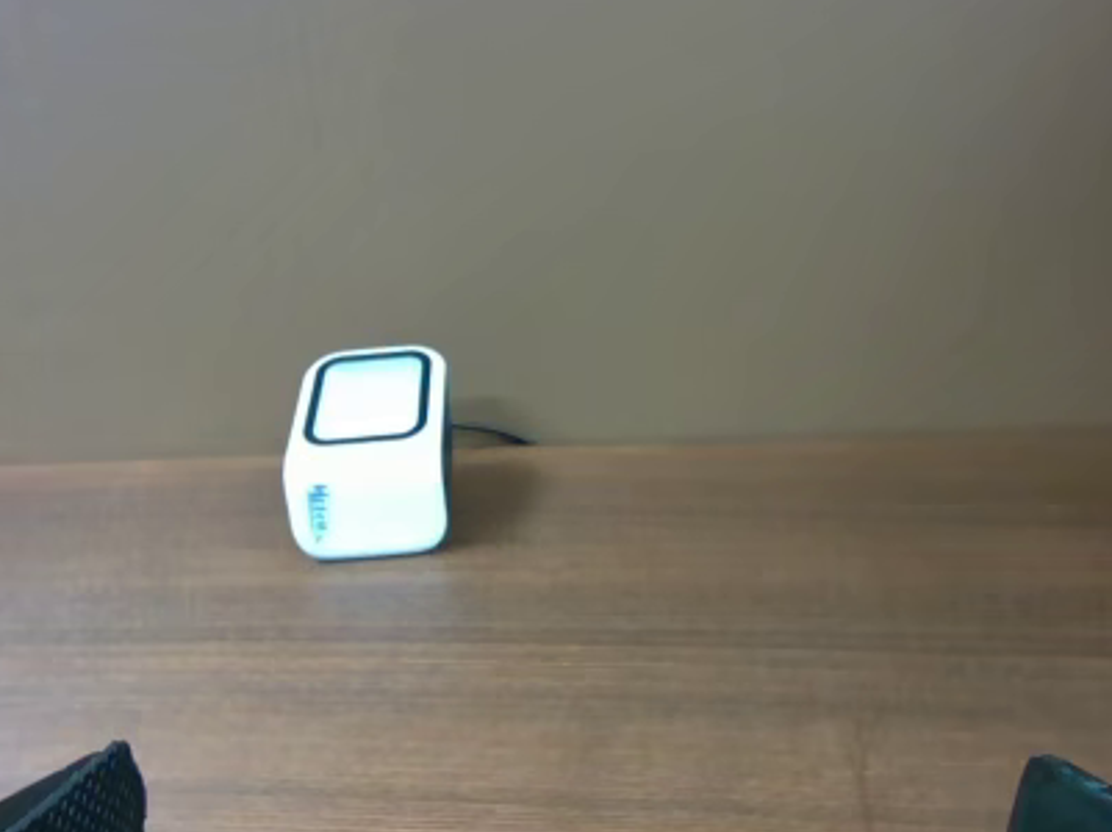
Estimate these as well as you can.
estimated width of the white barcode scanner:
0.092 m
